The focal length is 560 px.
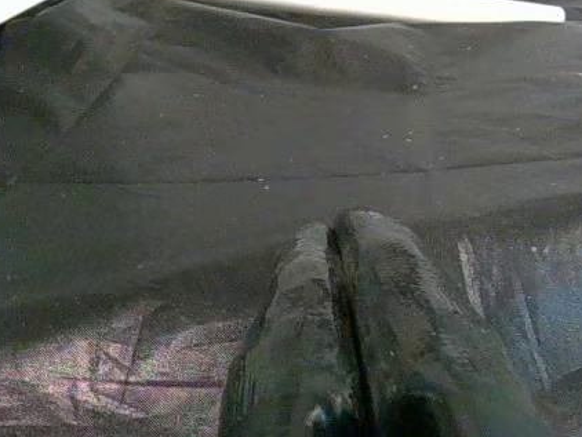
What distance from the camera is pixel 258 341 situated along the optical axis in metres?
0.066

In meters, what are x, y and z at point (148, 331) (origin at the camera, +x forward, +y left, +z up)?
(0.134, 0.034, -0.027)

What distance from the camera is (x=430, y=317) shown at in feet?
0.211

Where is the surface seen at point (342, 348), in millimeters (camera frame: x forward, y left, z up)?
(66, -6, -15)

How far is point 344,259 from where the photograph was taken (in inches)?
3.16

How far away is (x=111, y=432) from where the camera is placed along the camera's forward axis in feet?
0.408

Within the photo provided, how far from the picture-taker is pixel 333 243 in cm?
8.8

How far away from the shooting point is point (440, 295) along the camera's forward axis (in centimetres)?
6.8

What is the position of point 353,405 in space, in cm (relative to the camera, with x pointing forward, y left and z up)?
(6.2, -0.7, -2.0)

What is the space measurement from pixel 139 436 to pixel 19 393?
0.032m

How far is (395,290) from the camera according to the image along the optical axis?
0.068 meters

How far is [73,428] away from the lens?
0.439 feet

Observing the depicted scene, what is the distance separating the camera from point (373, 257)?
7.4 cm
